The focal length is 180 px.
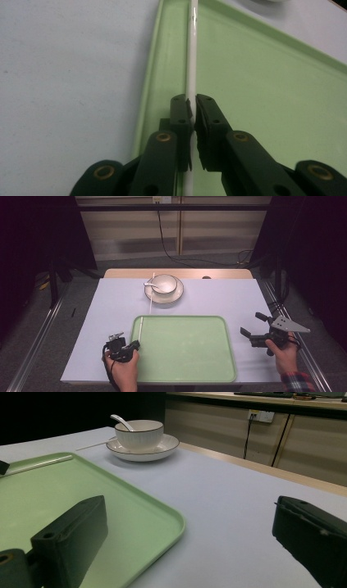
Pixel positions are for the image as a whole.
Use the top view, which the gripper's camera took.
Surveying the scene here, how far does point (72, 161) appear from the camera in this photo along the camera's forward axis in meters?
0.087

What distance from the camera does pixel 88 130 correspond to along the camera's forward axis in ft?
0.310

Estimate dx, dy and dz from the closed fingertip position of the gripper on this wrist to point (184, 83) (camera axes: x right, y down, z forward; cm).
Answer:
(-0.2, -1.8, 1.5)

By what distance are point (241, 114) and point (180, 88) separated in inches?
2.26

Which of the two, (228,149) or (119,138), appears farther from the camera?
(119,138)

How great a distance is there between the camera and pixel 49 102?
9.2 cm

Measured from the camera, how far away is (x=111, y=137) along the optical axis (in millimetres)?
98

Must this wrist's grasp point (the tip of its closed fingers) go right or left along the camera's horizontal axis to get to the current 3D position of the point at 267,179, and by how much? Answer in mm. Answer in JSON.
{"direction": "right", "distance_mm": 16}

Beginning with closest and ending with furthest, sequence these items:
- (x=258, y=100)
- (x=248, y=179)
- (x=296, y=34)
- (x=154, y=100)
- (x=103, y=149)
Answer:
(x=248, y=179) < (x=103, y=149) < (x=154, y=100) < (x=258, y=100) < (x=296, y=34)

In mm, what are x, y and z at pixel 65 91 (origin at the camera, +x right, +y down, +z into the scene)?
(-60, -3, 98)

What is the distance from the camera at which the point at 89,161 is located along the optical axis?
8.9 cm

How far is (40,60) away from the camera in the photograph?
9.9 centimetres

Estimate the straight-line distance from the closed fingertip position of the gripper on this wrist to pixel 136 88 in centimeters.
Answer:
3.7

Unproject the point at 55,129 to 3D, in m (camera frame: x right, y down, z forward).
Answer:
(-0.060, 0.016, 0.089)

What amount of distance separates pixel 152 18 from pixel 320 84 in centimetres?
21.7

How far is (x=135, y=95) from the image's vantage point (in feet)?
0.374

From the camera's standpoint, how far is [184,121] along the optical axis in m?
0.078

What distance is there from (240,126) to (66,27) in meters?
0.141

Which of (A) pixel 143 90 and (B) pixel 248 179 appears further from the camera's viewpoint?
(A) pixel 143 90

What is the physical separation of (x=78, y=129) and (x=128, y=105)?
1.18 inches

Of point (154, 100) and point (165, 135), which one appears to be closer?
point (165, 135)

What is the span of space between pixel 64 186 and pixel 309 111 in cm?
22.2

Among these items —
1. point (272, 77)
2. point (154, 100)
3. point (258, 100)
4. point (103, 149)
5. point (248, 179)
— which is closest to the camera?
point (248, 179)

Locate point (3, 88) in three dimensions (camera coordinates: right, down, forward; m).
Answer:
(-0.084, -0.005, 0.087)

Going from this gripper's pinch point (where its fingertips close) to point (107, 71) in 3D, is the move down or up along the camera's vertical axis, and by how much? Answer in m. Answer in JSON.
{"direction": "up", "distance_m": 0.024}

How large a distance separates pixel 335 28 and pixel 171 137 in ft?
1.443

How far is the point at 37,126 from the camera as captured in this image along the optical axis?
0.086 m
